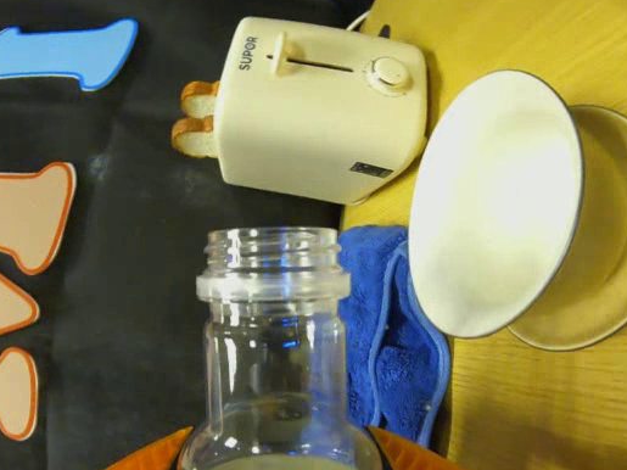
(1) What's the depth to pixel (17, 22) in centimeters? Reply in plain English.
Solution: Along the camera's viewing axis, pixel (17, 22) is 36.6 cm out.
(2) From the camera, how far is pixel (99, 95) in centimeters? Reply in plain English.
Solution: Pixel (99, 95) sits 42.1 cm from the camera.
(3) between pixel (261, 249) and pixel (117, 440) which is further from camera
Reply in plain English.
Solution: Of pixel (261, 249) and pixel (117, 440), the more distant from the viewpoint is pixel (117, 440).
